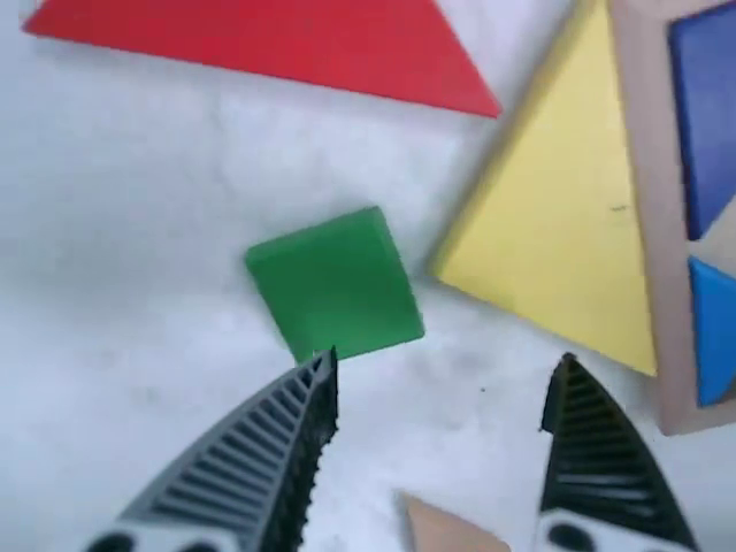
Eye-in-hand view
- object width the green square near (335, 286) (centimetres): 3.5
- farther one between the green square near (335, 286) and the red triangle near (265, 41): green square
